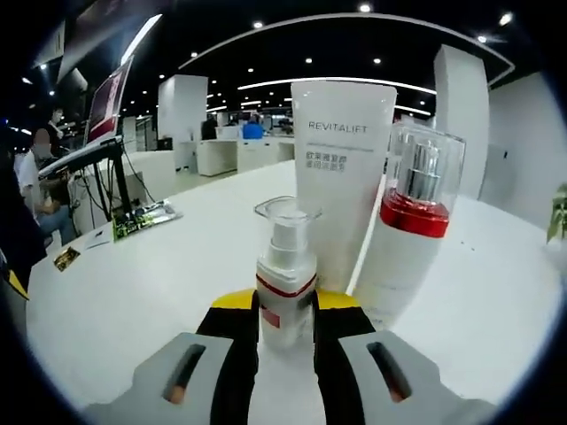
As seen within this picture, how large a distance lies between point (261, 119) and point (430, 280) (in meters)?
5.814

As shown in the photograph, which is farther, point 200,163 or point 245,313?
point 200,163

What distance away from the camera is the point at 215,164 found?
344.1 cm

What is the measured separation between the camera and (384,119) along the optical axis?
0.078m

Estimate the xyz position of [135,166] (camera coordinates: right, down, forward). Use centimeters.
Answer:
(-139.4, -39.4, 130.9)

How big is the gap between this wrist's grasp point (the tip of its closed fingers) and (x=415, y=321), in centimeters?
13.8

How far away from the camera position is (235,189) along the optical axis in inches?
19.50

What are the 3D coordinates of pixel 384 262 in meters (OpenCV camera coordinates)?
(0.050, 0.027, 0.082)

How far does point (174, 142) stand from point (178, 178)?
105.1cm

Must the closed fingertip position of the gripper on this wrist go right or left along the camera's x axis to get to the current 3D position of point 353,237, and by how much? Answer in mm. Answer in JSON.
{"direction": "right", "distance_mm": 27}

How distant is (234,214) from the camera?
0.352m

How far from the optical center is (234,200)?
0.418 m

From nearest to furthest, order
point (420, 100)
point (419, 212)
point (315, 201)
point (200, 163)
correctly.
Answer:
point (419, 212)
point (315, 201)
point (200, 163)
point (420, 100)

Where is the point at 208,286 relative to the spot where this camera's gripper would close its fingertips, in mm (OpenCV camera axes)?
(-96, 31, 55)

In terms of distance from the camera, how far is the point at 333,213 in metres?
0.100

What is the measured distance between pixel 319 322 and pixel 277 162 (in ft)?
8.537

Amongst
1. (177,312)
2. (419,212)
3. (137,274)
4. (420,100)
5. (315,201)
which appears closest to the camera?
(419,212)

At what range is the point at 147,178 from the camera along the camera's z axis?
1.438 metres

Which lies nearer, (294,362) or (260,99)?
(294,362)

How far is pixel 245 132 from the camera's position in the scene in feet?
9.178

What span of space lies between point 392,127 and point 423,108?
653.4 cm

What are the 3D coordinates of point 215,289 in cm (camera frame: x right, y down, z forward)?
(-7.5, 8.8, 18.0)

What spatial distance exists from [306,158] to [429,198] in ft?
0.223

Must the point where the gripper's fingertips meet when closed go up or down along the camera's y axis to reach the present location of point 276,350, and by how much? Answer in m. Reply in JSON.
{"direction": "down", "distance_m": 0.059}

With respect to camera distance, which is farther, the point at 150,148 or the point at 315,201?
the point at 150,148

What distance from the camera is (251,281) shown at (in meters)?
0.198

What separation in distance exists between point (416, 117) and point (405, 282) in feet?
21.687
